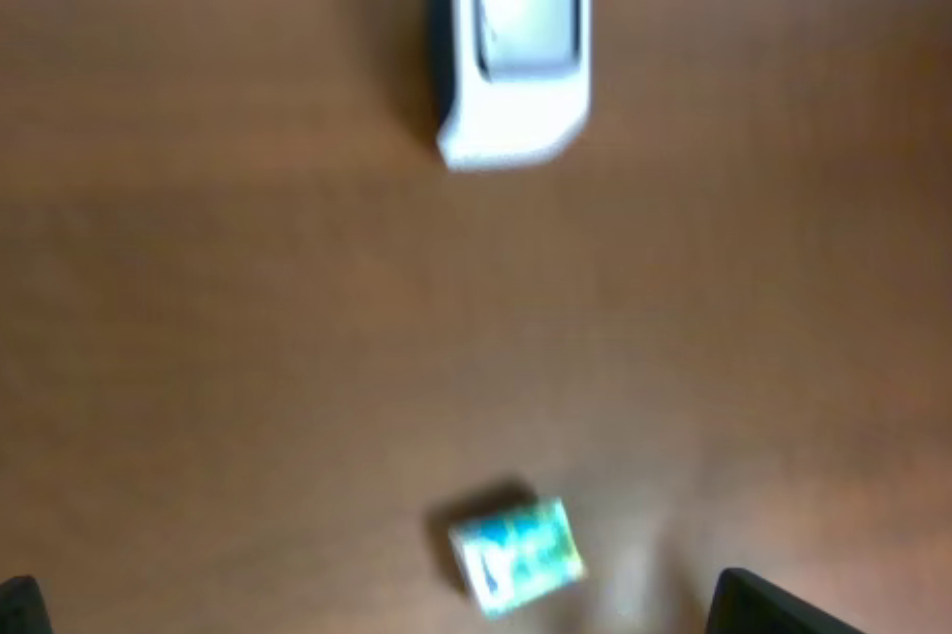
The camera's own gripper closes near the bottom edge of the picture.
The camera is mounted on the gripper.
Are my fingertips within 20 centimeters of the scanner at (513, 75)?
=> no
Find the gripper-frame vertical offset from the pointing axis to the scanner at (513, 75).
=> 5.6 centimeters up
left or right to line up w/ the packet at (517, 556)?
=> right
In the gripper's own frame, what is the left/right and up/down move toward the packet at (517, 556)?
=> 8.4 centimeters right and 21.5 centimeters down
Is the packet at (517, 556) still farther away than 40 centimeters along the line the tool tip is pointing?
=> no
